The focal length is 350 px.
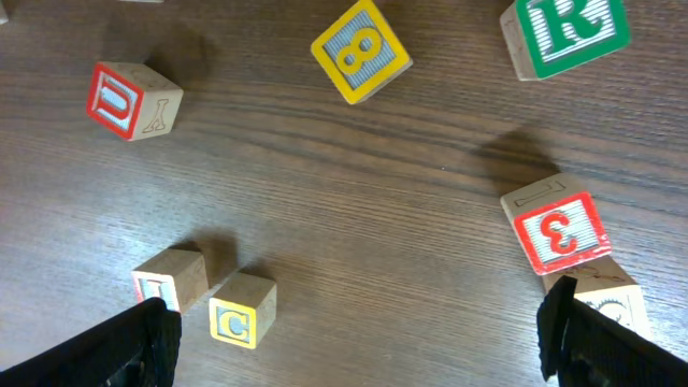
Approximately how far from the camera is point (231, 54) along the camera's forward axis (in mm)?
185

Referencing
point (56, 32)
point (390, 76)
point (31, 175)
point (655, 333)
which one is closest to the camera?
point (390, 76)

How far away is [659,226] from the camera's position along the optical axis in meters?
0.160

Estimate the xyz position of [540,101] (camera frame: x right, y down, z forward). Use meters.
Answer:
(0.090, -0.041, 0.157)

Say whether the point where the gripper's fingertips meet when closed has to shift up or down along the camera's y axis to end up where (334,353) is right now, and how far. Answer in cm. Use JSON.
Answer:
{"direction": "down", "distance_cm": 7.1}

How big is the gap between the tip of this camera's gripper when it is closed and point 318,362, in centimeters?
16.2

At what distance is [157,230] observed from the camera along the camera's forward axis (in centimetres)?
23.4

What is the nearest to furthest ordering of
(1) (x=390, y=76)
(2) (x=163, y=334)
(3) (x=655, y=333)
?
(2) (x=163, y=334), (1) (x=390, y=76), (3) (x=655, y=333)

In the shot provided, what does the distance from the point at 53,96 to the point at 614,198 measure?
0.324m

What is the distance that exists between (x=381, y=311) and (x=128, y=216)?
18.0 centimetres

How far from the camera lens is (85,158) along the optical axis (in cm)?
23.0

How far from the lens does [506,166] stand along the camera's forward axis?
168mm

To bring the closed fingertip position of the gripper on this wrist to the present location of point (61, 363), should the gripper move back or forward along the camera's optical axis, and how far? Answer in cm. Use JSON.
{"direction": "back", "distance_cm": 3.7}

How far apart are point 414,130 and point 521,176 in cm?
5.6

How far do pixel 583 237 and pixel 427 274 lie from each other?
0.079m

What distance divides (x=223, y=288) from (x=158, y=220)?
0.221ft

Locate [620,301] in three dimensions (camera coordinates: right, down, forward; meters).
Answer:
(0.117, 0.046, 0.144)

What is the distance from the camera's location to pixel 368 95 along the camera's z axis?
0.485 feet

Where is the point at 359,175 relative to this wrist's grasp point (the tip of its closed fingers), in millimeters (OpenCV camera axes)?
(10, -44, 93)

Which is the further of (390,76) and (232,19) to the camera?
(232,19)

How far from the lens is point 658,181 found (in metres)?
0.154

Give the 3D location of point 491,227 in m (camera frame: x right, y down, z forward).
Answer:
(0.077, 0.018, 0.179)

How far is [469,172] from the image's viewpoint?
173mm

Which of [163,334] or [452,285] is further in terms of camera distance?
[452,285]

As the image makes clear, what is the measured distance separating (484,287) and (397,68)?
126 millimetres

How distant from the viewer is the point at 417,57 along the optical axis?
0.537ft
